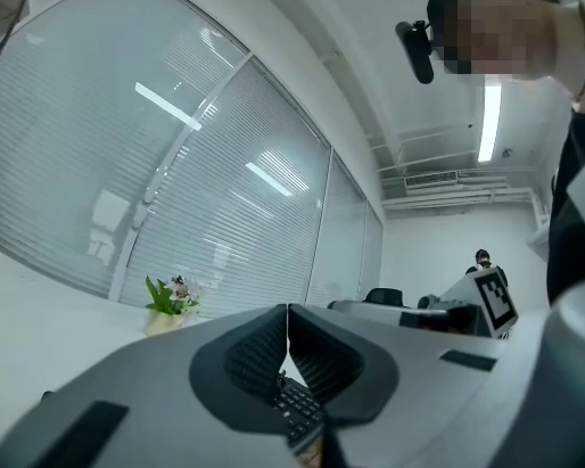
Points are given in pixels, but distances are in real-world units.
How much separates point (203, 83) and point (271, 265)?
3.353 ft

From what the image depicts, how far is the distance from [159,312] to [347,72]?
265.5cm

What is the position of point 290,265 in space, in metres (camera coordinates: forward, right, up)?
(1.077, -0.010, -0.201)

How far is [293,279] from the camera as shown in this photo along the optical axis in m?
1.09

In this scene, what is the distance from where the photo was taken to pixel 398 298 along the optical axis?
1265mm

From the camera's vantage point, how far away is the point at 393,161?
2742mm

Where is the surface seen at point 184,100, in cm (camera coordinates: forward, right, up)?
(54.8, -47.0, 58.1)

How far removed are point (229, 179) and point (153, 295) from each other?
0.58 metres

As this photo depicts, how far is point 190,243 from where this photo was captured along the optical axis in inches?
24.79

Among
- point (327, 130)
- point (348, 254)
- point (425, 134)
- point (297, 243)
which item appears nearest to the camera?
point (297, 243)

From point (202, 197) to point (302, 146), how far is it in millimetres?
861

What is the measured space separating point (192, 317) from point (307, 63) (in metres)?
2.14

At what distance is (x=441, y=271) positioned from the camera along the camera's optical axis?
232.1 cm

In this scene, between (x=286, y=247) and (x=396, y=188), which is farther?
(x=396, y=188)

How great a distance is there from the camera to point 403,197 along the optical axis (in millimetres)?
2814

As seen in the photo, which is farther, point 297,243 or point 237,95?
point 297,243

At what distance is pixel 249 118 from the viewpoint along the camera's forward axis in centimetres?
83.1

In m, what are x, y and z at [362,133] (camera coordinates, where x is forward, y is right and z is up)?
(2.309, 1.096, 1.521)

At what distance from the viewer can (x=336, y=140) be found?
1.58 m

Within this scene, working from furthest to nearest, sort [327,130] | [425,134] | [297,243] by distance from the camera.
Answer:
[425,134] > [327,130] > [297,243]

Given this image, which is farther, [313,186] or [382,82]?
[382,82]

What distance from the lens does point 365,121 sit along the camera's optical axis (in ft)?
7.10

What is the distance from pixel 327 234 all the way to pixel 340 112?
150.8 cm
